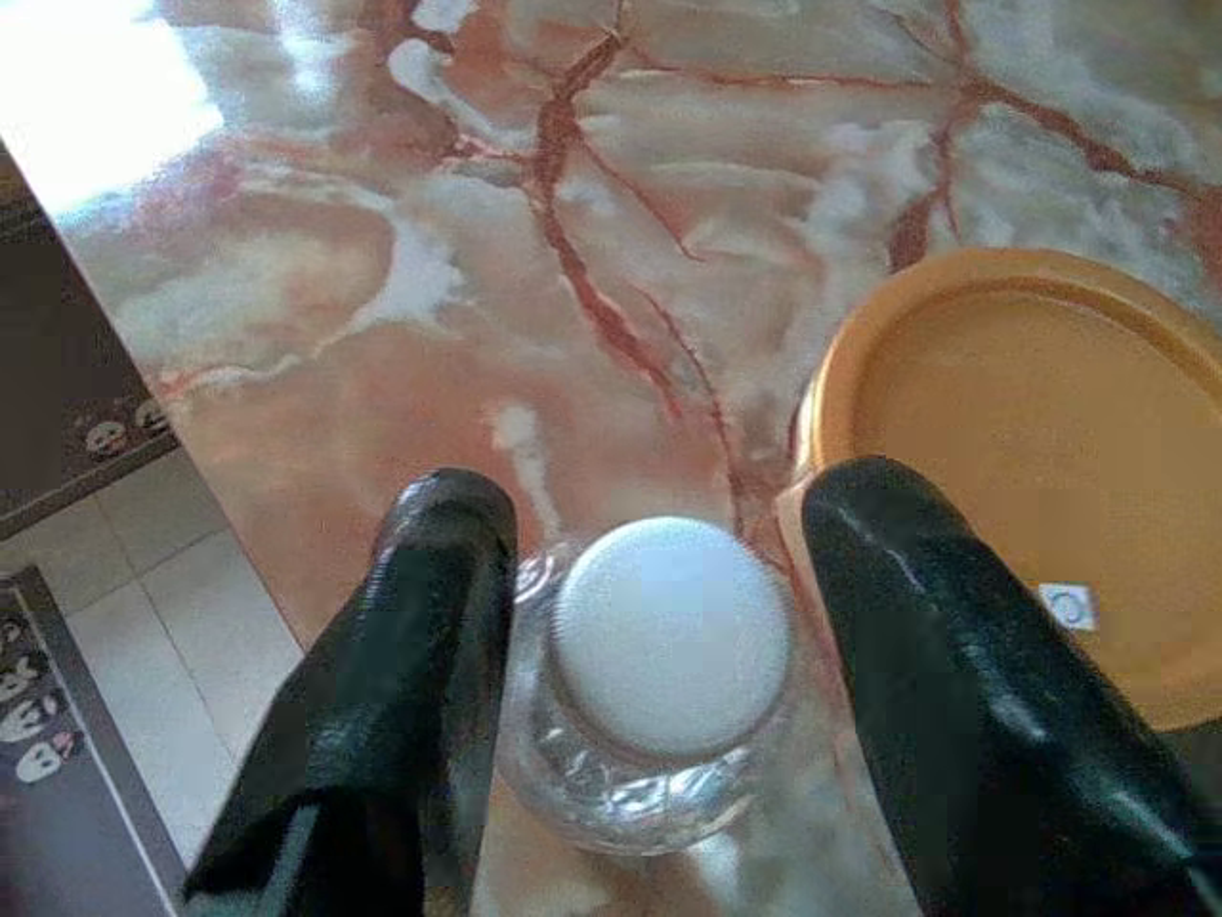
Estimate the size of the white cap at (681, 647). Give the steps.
Actual span ≈ 2.7 cm
Opposite edges: (586, 552), (754, 720)
Span in pixels = √((754 - 586)² + (720 - 552)²) = 238 px
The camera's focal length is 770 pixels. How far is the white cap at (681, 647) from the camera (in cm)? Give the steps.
Distance from the camera = focal length · actual span / span in pixels = 770 · 2.7 / 238 = 8.7 cm
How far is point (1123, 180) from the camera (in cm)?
31.3
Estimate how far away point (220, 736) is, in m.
0.879
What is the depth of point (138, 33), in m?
0.311
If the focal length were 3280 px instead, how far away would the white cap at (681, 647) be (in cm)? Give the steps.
Distance from the camera = focal length · actual span / span in pixels = 3280 · 2.7 / 238 = 37.2 cm
